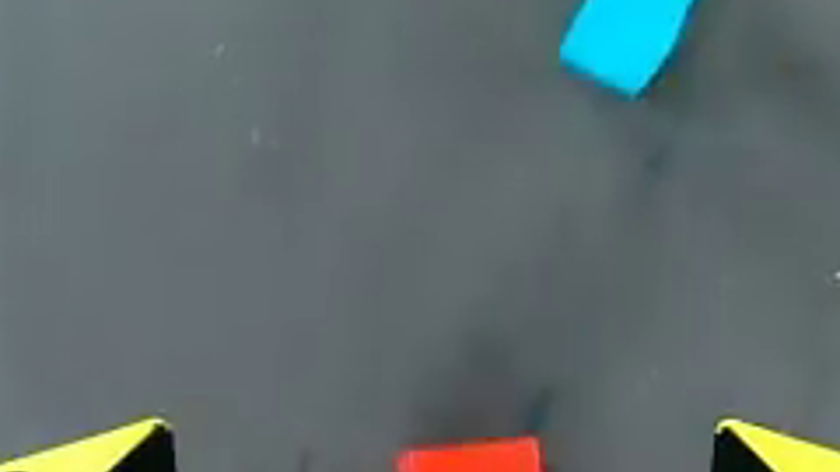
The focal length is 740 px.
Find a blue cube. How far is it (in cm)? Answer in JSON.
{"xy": [631, 22], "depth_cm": 22.3}
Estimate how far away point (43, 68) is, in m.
0.21
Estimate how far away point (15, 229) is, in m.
0.19
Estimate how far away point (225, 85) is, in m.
0.22
